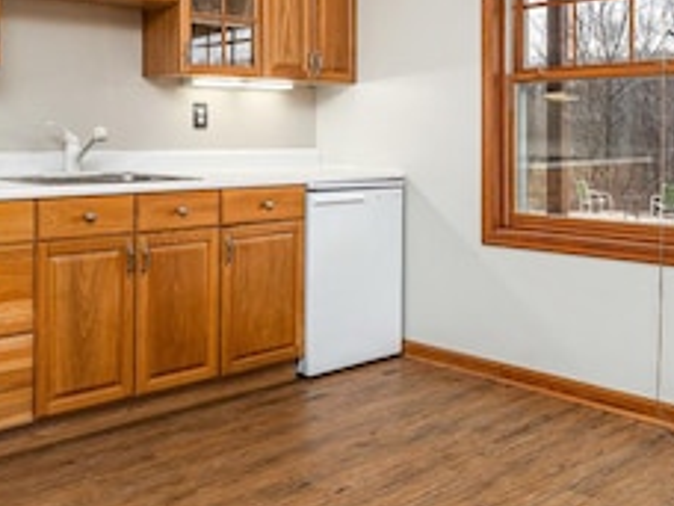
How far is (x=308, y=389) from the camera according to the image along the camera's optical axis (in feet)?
12.7

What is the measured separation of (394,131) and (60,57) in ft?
5.37

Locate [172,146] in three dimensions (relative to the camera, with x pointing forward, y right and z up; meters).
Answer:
(4.11, -0.79, 0.52)

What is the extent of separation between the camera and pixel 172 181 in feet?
11.3

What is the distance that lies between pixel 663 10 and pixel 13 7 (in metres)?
2.61

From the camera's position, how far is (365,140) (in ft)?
14.7

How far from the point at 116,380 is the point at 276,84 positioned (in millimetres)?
1763

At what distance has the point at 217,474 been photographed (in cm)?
294

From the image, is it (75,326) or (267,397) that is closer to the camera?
(75,326)

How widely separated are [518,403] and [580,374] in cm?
29

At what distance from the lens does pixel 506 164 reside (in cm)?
392

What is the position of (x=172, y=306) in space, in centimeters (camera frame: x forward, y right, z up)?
(344, -64, -19)

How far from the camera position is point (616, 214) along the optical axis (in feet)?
11.7

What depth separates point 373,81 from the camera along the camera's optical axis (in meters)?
4.38

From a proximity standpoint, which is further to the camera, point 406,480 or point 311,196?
point 311,196

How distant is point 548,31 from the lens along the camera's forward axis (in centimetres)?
372

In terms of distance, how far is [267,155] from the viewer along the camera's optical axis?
451 centimetres

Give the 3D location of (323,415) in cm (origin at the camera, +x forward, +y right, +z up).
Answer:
(352, -5, -62)

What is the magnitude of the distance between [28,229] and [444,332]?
2036 mm

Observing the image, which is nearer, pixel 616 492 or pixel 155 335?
pixel 616 492

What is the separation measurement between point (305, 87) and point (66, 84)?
1389 millimetres
